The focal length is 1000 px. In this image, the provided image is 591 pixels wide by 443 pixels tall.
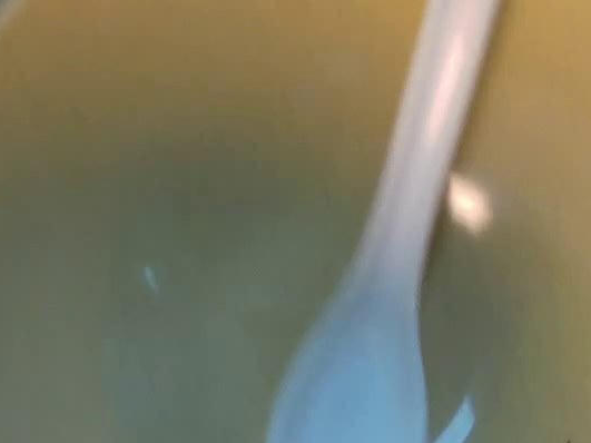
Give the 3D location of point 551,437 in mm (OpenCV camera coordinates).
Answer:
(68, 58, 278)

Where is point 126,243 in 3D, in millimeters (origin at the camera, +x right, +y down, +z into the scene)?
(-46, 6, 272)

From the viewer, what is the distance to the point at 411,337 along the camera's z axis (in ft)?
0.96

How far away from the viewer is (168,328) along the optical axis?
285 mm

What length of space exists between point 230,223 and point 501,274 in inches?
3.03

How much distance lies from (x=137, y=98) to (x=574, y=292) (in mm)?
126

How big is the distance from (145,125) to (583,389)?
13.4cm

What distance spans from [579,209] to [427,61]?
5.5 centimetres

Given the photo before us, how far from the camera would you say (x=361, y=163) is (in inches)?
11.39

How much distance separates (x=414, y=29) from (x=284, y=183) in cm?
5.5

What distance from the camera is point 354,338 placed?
0.29m

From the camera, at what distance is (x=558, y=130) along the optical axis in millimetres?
270

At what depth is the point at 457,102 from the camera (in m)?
0.27

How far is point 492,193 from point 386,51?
1.95 inches

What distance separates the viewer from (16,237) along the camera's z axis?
24.1 cm

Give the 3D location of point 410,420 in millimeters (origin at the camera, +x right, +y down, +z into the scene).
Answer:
(32, 56, 288)

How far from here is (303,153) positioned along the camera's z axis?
0.941 feet

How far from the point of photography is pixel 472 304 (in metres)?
0.29
